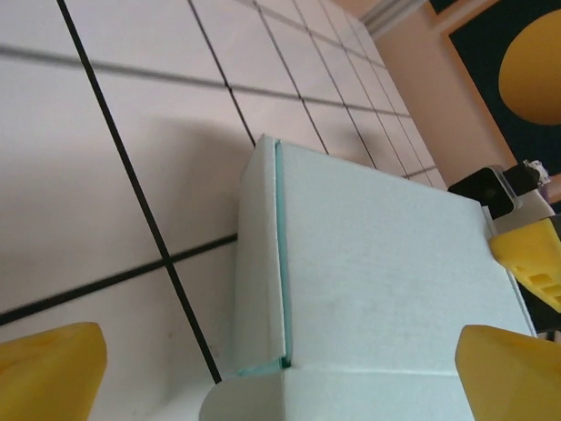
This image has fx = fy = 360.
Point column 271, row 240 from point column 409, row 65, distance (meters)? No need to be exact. 0.67 meters
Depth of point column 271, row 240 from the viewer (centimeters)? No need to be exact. 14 centimeters
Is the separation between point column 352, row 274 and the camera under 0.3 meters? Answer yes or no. yes
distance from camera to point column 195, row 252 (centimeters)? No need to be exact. 17 centimeters
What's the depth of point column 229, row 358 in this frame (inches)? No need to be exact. 6 inches
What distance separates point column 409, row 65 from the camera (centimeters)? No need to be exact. 69 centimeters
